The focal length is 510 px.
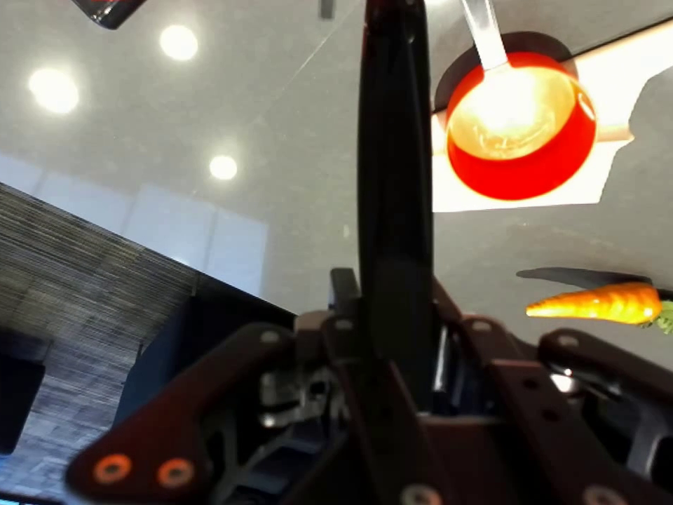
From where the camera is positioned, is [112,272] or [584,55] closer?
[584,55]

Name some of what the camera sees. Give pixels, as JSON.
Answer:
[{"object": "white paper", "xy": [584, 183]}]

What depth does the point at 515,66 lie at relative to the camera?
309 mm

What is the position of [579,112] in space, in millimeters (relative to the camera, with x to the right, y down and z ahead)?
(153, -89, 340)

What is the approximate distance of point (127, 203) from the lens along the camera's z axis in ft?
1.522

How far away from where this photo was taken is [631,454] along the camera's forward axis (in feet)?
0.359

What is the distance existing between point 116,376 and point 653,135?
3.158 meters

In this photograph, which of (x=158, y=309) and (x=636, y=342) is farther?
(x=158, y=309)

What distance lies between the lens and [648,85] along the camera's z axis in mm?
361

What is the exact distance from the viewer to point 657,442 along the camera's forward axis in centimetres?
10.7

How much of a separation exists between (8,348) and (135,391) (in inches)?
42.05

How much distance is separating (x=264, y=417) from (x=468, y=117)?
0.967 feet

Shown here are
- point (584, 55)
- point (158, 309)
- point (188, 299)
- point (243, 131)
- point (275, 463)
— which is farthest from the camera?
point (158, 309)

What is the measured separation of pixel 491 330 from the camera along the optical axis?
0.428 feet

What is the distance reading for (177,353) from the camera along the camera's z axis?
186.2 cm

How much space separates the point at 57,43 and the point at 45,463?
5.523 metres

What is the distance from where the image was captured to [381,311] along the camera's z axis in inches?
5.41

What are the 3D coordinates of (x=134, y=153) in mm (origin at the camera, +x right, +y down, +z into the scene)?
(-168, -82, 414)
